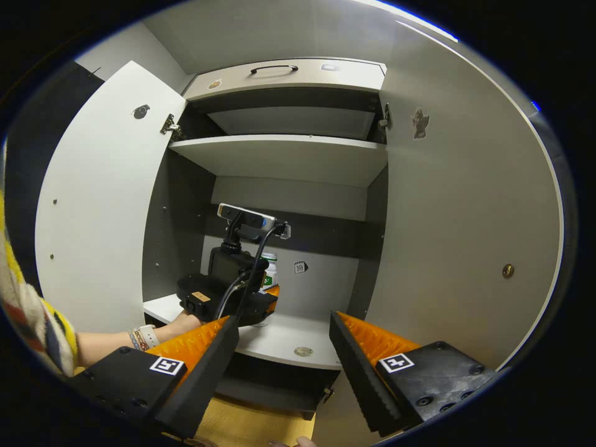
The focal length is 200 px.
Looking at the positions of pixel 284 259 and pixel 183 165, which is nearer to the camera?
pixel 183 165

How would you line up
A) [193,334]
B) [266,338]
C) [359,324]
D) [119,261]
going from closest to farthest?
1. [193,334]
2. [359,324]
3. [119,261]
4. [266,338]

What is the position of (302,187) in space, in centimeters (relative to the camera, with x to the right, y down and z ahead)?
(1.3, -11.8, 57.1)

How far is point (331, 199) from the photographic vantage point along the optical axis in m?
0.556

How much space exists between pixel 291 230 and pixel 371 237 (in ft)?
0.741

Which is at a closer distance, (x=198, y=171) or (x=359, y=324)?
(x=359, y=324)

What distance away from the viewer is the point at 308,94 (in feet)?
1.171

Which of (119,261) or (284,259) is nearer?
(119,261)

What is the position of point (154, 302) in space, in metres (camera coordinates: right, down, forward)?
(-0.342, 0.218, 0.354)

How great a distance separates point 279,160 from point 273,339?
0.449 meters

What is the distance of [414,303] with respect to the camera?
147mm

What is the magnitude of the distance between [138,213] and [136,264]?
4.82 inches

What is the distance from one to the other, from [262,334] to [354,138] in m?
0.667

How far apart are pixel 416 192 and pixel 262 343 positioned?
1.268ft

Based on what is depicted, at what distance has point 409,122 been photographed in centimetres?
19.1

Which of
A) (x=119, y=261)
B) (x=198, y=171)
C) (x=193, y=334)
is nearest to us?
(x=193, y=334)

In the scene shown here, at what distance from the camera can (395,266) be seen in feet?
0.718

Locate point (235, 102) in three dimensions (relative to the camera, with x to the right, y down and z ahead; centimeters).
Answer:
(-14.6, -34.4, 39.3)

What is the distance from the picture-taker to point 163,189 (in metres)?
0.376

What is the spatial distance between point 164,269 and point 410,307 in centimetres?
51.2

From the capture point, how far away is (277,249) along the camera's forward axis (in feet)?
1.819

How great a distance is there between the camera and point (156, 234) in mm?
372

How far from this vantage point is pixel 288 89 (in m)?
0.342
